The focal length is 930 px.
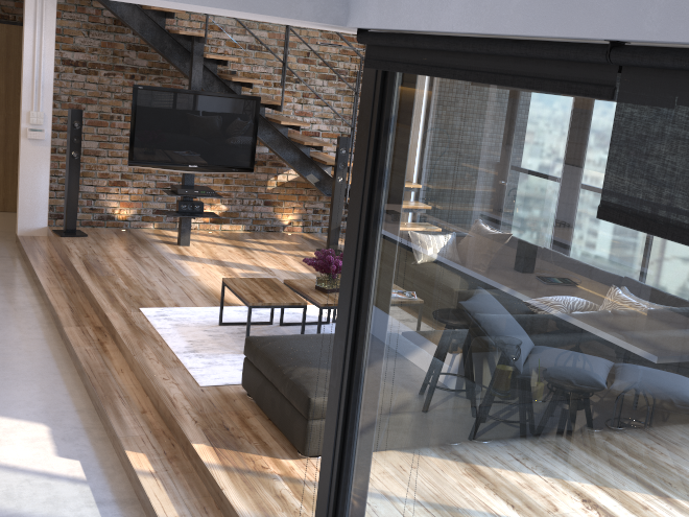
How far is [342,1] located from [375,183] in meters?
0.59

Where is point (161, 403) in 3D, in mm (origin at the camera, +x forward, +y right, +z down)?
(5224, -1016, 808)

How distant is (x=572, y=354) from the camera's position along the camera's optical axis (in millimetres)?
2177

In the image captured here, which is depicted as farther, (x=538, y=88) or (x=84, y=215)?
(x=84, y=215)

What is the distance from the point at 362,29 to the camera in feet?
9.72

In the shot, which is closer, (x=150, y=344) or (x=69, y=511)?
(x=69, y=511)

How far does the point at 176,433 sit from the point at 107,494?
53 cm

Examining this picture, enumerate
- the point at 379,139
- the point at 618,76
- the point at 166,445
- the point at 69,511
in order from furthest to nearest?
the point at 166,445 > the point at 69,511 > the point at 379,139 > the point at 618,76

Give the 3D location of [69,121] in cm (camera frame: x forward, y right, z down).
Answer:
(888, -257, -128)

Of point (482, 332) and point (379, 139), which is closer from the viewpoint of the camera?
point (482, 332)

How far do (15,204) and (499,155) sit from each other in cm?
943

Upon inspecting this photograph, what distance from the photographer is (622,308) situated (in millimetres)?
2020

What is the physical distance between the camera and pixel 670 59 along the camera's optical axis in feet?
5.61

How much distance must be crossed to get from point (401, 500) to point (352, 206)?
1001 mm

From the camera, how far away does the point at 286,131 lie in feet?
31.5

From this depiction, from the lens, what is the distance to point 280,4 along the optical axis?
9.38 feet

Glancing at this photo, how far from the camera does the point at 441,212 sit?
274 cm

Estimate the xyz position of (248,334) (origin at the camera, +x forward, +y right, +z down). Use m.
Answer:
(6.08, -0.62, 0.50)

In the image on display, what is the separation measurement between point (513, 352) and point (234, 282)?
428 cm

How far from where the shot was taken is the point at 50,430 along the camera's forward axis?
16.9 ft

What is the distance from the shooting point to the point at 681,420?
1858mm

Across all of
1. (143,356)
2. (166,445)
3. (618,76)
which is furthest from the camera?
(143,356)

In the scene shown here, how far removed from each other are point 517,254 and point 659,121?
0.67 metres
